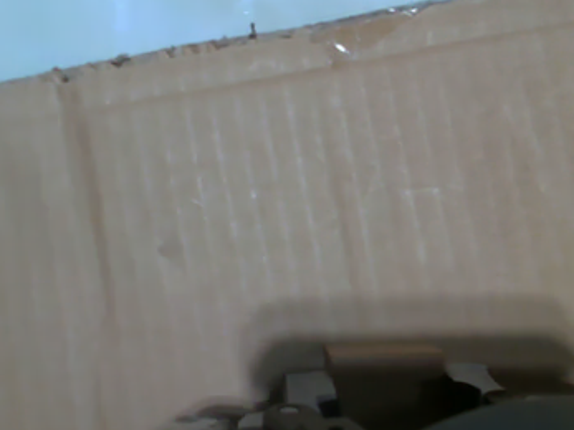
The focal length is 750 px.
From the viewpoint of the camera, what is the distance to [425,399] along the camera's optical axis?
6.97 inches

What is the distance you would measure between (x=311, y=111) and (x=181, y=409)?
0.099 m

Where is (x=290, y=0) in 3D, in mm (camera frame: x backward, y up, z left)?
(-236, 67, -1)

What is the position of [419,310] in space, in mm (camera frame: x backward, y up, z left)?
(-228, -29, -40)

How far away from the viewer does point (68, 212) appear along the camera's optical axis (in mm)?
226

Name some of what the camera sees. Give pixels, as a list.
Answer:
- small block [386, 364]

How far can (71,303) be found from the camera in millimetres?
224

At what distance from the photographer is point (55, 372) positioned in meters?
0.222

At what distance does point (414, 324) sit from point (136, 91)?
111mm

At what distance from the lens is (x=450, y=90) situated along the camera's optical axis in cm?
23.3

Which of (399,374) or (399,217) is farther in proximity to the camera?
(399,217)

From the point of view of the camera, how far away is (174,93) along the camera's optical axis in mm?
230

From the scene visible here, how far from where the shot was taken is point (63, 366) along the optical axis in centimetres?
22.3

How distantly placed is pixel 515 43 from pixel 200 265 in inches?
4.65

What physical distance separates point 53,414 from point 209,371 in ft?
0.158

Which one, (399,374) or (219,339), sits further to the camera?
(219,339)

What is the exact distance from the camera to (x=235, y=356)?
0.739 ft
